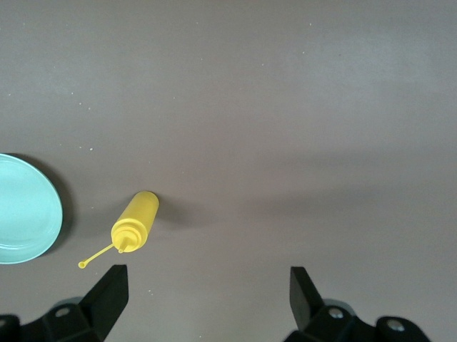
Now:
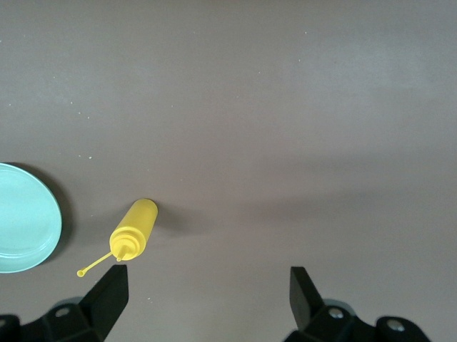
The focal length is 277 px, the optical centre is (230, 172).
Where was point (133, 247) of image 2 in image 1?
[134, 239]
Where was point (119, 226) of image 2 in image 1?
[120, 218]
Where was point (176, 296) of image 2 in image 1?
[176, 289]
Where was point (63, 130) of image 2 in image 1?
[63, 120]
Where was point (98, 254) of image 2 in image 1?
[99, 246]
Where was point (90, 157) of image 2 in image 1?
[91, 149]
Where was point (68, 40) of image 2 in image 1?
[68, 29]
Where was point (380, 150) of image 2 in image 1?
[383, 145]
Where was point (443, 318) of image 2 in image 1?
[442, 312]
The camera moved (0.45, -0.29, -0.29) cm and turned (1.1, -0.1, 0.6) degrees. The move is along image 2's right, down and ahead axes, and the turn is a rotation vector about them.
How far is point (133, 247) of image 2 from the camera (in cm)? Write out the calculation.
Match in image 1: (134, 239)
Lens distortion: small
Without the rotation = (134, 239) rotated by (-1.1, 0.1, -0.6) degrees = (135, 246)
Shift in x = 135 − 133 = 2 px, too small to triangulate
Depth ≈ 36.2 cm
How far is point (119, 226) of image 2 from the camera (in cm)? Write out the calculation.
Match in image 1: (120, 218)
Lens distortion: small
Without the rotation = (120, 218) rotated by (-1.1, 0.1, -0.6) degrees = (121, 225)
Shift in x = 121 − 119 = 2 px, too small to triangulate
Depth ≈ 38.5 cm
